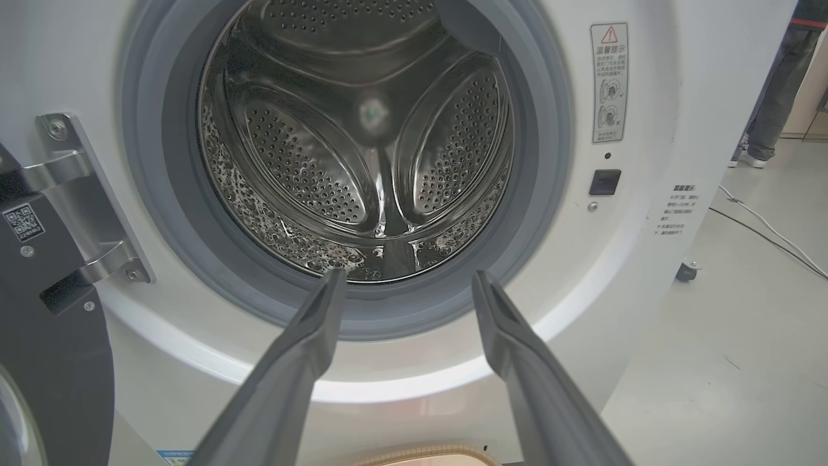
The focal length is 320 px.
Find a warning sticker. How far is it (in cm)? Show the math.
Location: (610, 52)
Endpoints: (609, 24), (611, 141)
Size in the image = sqrt((611 - 609)**2 + (141 - 24)**2) = 117 px
True size ~ 7.6 cm
Depth = focal length * true size / size in the image = 320 * 7.6 / 117 = 20.8 cm
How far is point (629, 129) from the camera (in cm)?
22.7
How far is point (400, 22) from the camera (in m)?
0.436
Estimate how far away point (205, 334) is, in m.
0.287
